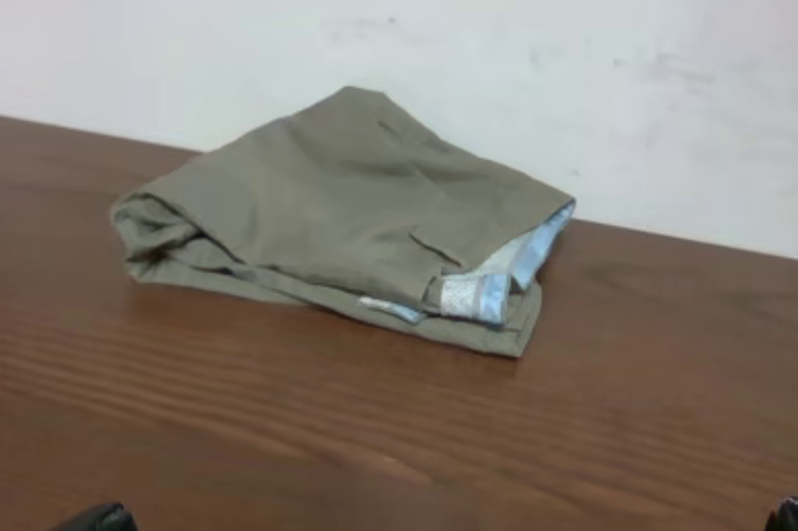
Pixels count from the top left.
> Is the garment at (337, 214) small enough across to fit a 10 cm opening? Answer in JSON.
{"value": false}
